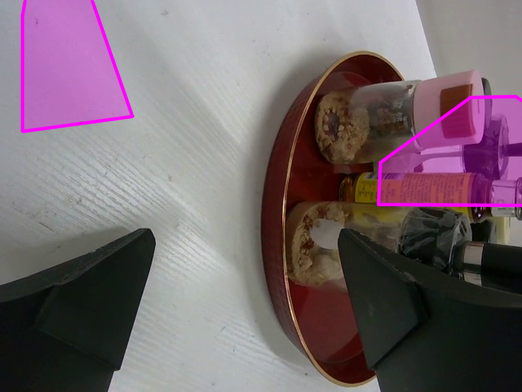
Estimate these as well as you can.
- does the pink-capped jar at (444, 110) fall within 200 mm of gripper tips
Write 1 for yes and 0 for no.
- 1
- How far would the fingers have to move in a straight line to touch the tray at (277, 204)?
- 59 mm
